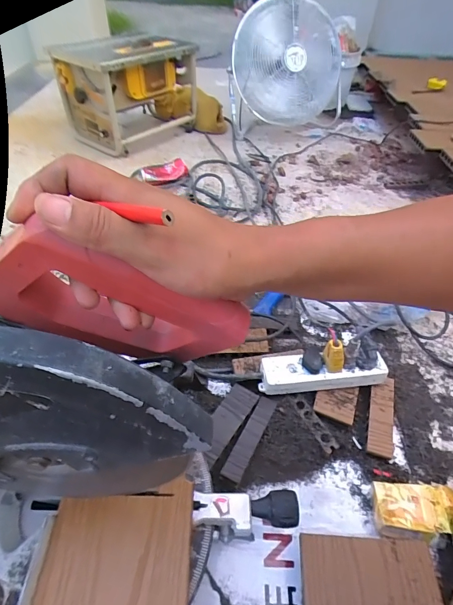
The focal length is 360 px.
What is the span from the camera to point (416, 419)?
1.886 feet

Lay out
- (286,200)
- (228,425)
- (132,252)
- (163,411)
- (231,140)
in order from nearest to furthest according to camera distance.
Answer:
(132,252) < (163,411) < (228,425) < (286,200) < (231,140)

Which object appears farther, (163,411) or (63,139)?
(63,139)

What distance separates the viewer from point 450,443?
55.2cm

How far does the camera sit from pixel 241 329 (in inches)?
10.84

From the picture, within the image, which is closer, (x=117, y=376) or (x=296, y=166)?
(x=117, y=376)

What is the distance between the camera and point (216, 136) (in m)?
1.28

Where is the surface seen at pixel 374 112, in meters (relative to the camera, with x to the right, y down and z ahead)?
(0.635, -0.814, 1.540)

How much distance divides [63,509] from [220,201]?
824mm

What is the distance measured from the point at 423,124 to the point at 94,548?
51.42 inches

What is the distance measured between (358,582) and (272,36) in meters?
1.34

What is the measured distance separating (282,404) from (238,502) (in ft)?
0.59

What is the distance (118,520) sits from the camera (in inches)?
14.45

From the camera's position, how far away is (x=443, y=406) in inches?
23.37

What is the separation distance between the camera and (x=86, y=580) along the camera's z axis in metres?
0.34

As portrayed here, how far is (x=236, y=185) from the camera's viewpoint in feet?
3.50

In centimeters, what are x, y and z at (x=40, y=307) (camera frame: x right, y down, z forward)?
(-14.0, 0.4, 26.9)

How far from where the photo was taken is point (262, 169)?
44.84 inches

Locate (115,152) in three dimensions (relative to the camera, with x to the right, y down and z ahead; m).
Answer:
(-0.360, -0.486, 1.166)

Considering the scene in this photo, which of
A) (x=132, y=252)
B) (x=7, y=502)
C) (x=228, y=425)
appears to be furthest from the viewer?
(x=228, y=425)

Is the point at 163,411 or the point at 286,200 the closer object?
the point at 163,411

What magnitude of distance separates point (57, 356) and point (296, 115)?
1.33 meters

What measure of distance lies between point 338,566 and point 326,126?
1.39 m
